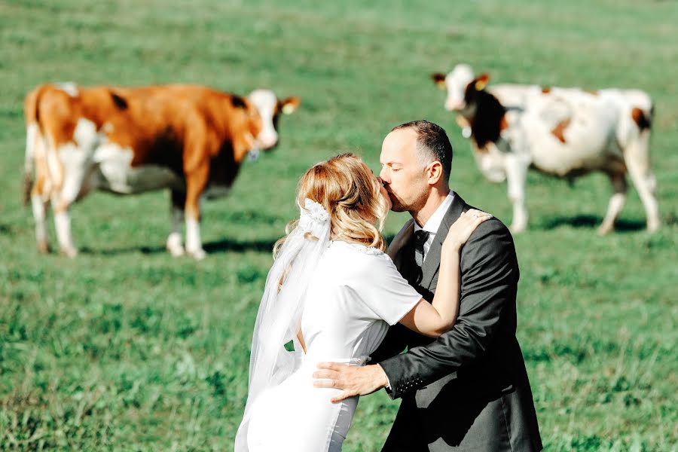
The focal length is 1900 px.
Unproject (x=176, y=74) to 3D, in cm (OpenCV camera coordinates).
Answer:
(-431, -401, 5050)

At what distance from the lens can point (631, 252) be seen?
24344 mm

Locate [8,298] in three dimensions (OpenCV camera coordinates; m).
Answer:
(-2.98, 0.66, 17.20)

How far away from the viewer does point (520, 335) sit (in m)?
16.1

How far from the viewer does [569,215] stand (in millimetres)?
30672

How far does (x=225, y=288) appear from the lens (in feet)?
63.1

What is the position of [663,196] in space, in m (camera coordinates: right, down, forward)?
(5.88, -0.54, 34.53)

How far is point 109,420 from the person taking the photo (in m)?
11.7

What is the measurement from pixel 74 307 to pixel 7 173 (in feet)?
58.7

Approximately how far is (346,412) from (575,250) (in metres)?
18.0

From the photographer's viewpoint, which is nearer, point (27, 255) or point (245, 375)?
point (245, 375)

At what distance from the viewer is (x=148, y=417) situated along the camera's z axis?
12.0 meters

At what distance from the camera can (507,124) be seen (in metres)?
29.7

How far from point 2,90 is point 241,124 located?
20528 millimetres

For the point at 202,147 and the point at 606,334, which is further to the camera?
the point at 202,147

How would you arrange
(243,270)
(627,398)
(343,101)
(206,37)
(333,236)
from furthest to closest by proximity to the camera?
(206,37)
(343,101)
(243,270)
(627,398)
(333,236)

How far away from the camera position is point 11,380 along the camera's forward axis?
1298 cm

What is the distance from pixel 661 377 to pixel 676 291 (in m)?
6.56

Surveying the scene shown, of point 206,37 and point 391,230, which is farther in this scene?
point 206,37

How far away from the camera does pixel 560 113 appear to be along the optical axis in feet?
97.4

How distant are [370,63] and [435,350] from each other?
2101 inches

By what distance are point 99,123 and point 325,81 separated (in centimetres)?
2992

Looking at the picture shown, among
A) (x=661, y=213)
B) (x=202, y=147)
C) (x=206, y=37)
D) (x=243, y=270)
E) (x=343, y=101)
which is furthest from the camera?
(x=206, y=37)
